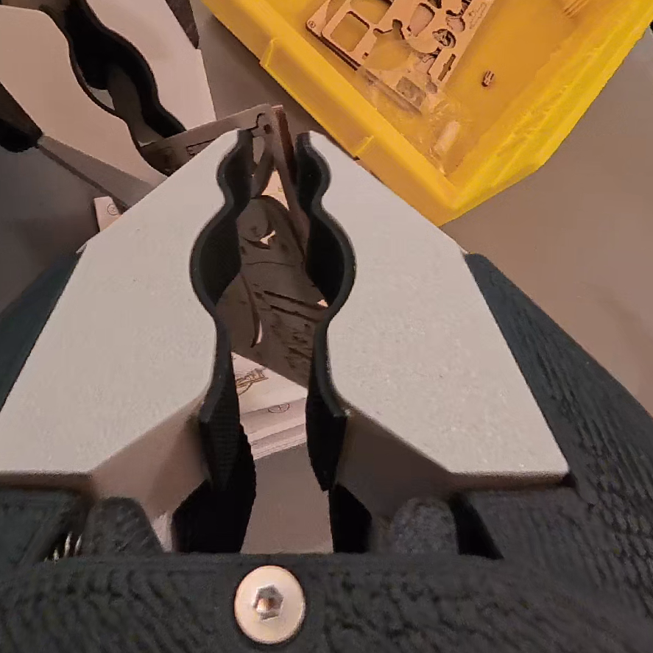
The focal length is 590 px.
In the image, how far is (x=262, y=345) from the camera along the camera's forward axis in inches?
7.90

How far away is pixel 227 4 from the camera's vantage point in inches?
11.81

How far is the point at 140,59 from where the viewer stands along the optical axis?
0.17 metres

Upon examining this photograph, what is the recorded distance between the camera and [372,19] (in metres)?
0.39

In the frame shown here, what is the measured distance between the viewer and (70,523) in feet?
0.21

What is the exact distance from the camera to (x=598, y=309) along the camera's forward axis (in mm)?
415

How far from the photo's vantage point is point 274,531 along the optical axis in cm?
30.7

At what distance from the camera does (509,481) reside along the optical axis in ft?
0.23

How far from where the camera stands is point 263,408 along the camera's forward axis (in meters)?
0.30
